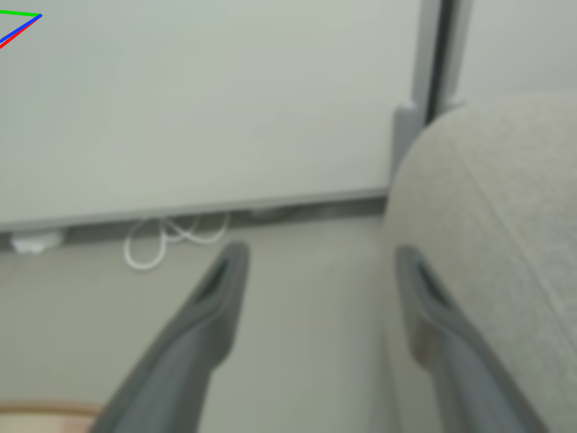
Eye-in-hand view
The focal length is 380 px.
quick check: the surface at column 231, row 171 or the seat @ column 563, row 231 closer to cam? Looks like the seat @ column 563, row 231.
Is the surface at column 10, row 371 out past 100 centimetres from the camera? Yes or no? no
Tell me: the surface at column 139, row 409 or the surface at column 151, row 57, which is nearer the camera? The surface at column 139, row 409, it seems.
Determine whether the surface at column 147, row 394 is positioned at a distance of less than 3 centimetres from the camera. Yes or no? no
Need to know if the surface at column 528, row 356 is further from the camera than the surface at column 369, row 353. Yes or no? no
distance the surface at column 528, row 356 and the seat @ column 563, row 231 ~6.9 centimetres
